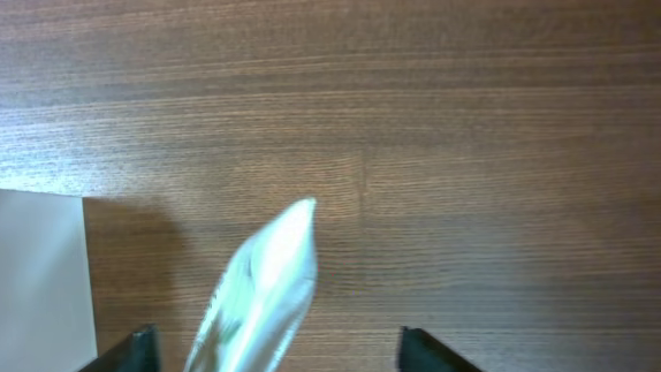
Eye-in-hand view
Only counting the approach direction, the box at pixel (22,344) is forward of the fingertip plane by 80mm.
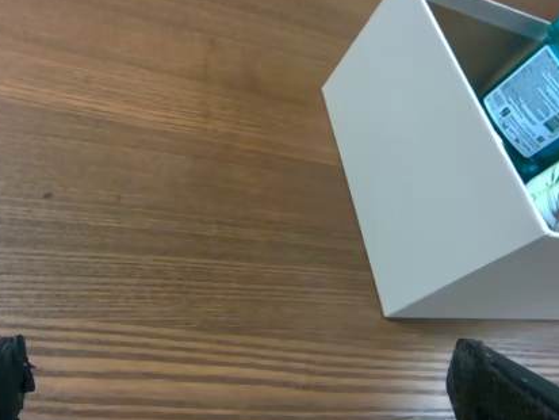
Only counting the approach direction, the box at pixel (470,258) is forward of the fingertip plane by 95mm.
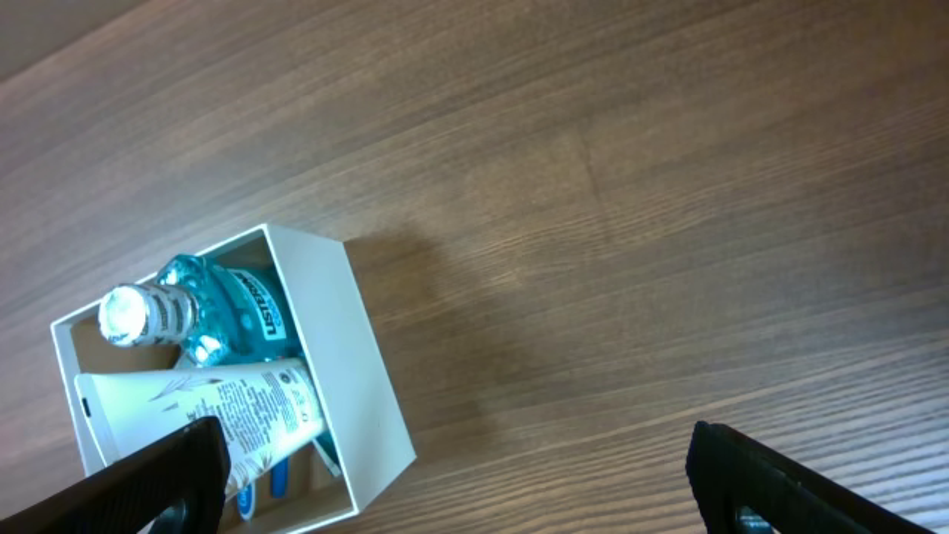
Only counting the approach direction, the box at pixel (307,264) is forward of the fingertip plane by 228mm.
